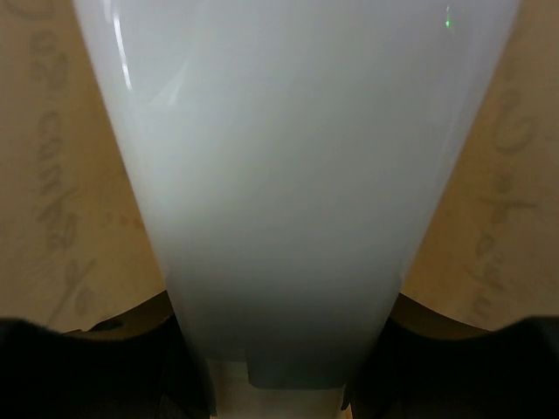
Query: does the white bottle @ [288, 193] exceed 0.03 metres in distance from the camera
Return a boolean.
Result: True
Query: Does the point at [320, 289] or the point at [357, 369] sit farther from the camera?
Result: The point at [357, 369].
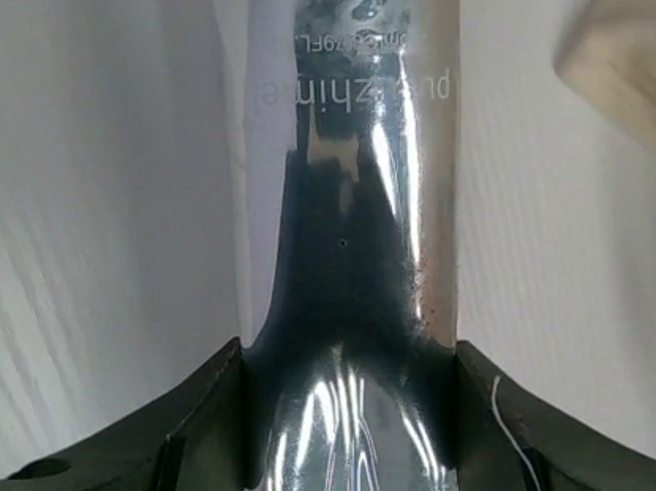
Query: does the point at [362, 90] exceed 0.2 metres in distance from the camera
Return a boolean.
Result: False
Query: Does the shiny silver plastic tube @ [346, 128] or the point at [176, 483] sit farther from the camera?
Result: The shiny silver plastic tube @ [346, 128].
